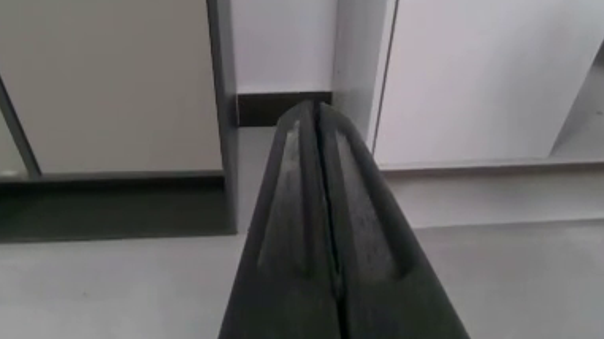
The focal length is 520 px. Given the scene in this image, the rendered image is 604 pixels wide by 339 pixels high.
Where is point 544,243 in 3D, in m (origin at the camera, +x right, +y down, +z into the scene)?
(0.360, 0.109, 0.796)

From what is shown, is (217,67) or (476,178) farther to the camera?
(476,178)

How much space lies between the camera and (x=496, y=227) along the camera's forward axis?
81.2 cm

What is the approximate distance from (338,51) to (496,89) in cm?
27.9

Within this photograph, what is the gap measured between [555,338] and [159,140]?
0.56 m

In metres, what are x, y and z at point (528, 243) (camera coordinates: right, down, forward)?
(0.336, 0.109, 0.794)

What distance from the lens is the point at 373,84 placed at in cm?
60.9

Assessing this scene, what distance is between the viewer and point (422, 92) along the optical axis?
0.62 m

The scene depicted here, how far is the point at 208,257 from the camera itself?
0.76 metres

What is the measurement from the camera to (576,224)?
32.60 inches

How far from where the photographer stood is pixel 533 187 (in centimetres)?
82.4

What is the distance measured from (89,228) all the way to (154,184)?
0.12 meters

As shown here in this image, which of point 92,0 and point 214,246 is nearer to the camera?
point 92,0

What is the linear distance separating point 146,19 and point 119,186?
36.2 cm

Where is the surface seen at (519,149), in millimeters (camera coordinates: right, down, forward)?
(285, -27, 696)

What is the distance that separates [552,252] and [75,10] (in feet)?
2.36

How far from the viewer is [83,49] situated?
0.54 m

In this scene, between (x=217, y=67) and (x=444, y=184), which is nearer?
(x=217, y=67)

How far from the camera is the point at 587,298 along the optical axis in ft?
2.41

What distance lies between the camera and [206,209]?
2.588 ft

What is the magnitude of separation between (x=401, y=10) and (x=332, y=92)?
14.36 inches
